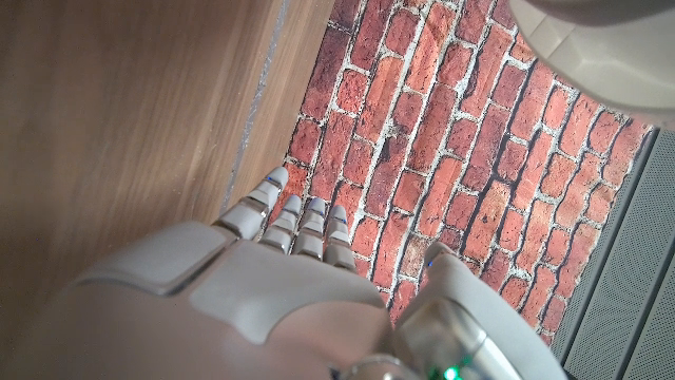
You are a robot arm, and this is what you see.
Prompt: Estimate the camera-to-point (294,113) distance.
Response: roughly 0.464 m

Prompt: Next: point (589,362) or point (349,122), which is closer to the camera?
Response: point (349,122)

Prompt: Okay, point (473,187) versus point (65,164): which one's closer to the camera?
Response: point (65,164)

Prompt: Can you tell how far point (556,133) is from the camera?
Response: roughly 0.565 m

